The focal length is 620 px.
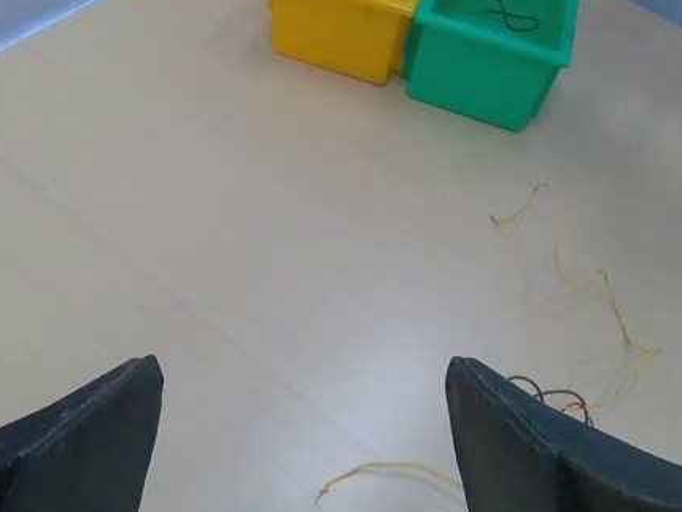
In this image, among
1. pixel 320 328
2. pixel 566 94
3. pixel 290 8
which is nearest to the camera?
pixel 320 328

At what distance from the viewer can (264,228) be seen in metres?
0.432

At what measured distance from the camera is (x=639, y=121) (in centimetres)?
57.5

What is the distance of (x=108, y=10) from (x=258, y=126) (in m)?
0.187

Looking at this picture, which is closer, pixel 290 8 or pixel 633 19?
pixel 290 8

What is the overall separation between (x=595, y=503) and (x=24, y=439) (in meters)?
0.080

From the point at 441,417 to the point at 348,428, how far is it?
0.057 meters

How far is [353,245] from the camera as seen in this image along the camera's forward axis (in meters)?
0.436

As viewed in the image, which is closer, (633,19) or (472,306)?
(472,306)

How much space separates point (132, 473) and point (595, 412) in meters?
0.334

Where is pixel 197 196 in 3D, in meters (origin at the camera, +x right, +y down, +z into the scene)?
(-0.101, -0.041, 0.439)

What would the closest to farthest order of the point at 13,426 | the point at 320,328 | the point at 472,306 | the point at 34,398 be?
the point at 13,426
the point at 34,398
the point at 320,328
the point at 472,306

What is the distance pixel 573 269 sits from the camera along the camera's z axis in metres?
0.455

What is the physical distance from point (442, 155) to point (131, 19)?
0.960ft

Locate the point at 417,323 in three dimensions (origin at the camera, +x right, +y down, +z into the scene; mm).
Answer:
(49, 44, 405)

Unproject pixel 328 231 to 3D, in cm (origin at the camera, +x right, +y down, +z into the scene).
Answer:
(-0.9, -1.7, 43.9)

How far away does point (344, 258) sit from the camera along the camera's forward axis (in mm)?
428

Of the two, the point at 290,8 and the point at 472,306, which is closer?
the point at 472,306

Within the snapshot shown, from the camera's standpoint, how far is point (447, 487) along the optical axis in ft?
1.124

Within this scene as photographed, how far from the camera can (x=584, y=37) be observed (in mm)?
642

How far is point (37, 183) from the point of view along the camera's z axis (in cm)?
42.4

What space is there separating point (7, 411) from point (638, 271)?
43.1 cm

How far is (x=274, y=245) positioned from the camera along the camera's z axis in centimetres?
42.5
